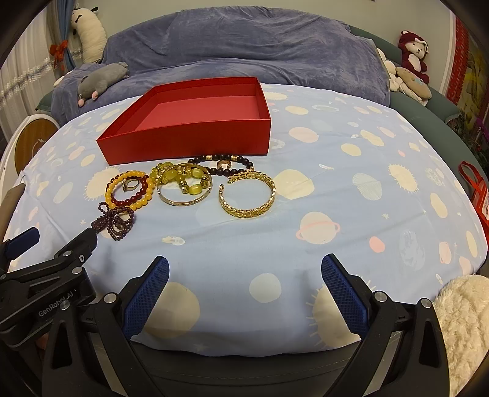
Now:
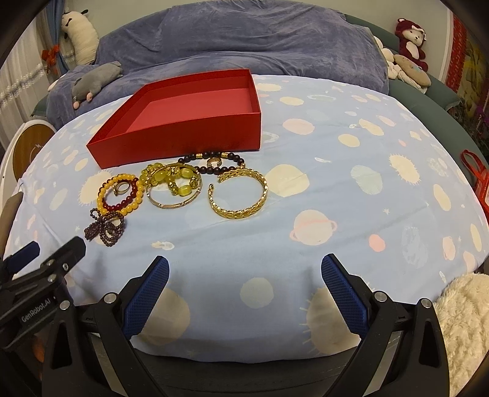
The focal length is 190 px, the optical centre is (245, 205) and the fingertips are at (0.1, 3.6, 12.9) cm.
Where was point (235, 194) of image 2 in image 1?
[244, 195]
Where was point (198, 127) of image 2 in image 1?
[211, 130]
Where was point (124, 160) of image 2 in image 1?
[133, 157]
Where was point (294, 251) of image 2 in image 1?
[300, 250]
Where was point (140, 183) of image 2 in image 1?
[150, 180]
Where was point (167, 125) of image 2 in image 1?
[177, 127]
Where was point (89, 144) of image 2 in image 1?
[98, 140]
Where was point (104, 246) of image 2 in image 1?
[112, 240]
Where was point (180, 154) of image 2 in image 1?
[190, 154]
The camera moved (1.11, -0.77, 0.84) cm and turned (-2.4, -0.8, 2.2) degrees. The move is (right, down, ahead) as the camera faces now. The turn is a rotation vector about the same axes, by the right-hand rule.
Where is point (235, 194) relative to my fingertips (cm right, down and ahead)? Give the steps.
In image 1: (244, 195)
Lens distortion: small
Corrected for the turn = (244, 195) rotated by (2.4, 0.8, -2.2) degrees = (246, 187)
Shift in x = 246 - 235 = 11 px
Pixels from centre = 246 - 245 = 1 px
Depth = (focal length × move right - pixels from centre × move ahead) / shift = (190 × 1.11 - 1 × 0.84) / 11 = (210.9 - 0.84) / 11 = 210.06 / 11 = 19.1 cm
Right of the camera = (x - centre x) × depth / focal length = (235 - 245) × 19.1 / 190 = -1.0 cm
Down from the camera = (y - centre y) × depth / focal length = (194 - 205) × 19.1 / 190 = -1.1 cm
Offset = (right, down, depth) - fingertips = (-1.0, -1.1, 19.1) - (0.1, 3.6, 12.9) = (-1.1, -4.7, 6.2) cm
Between the fingers? no
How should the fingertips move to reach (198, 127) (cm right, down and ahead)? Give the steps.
In image 1: (211, 130)
Lens distortion: small
Corrected for the turn = (211, 130) rotated by (2.4, 0.8, -2.2) degrees = (210, 122)
Shift in x = 210 - 198 = 12 px
Pixels from centre = 210 - 245 = -35 px
Depth = (focal length × move right - pixels from centre × move ahead) / shift = (190 × 1.11 - (-35) × 0.84) / 12 = (210.9 - (-29.4)) / 12 = 240.3 / 12 = 20.0 cm
Right of the camera ≈ -5.4 cm
Down from the camera ≈ -8.9 cm
Offset = (right, down, depth) - fingertips = (-5.4, -8.9, 20.0) - (0.1, 3.6, 12.9) = (-5.5, -12.5, 7.1) cm
Between the fingers? no
